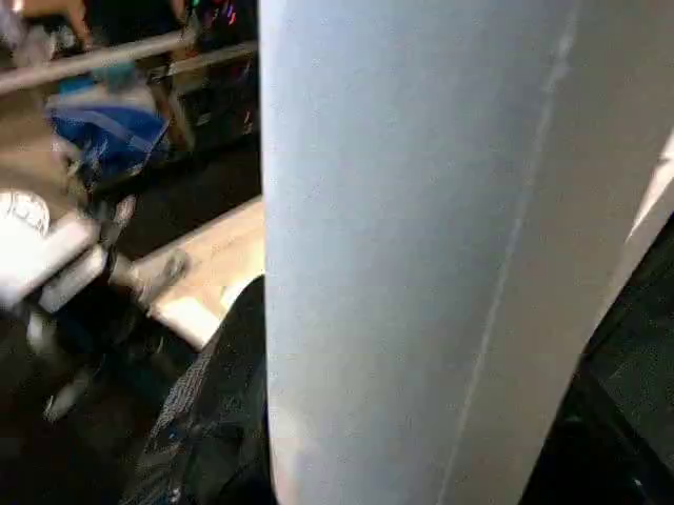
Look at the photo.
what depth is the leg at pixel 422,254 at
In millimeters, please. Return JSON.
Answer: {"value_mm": 48}
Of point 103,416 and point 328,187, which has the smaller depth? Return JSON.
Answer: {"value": "point 328,187"}
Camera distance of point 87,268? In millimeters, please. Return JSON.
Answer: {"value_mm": 286}
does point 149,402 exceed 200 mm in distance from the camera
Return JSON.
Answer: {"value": true}
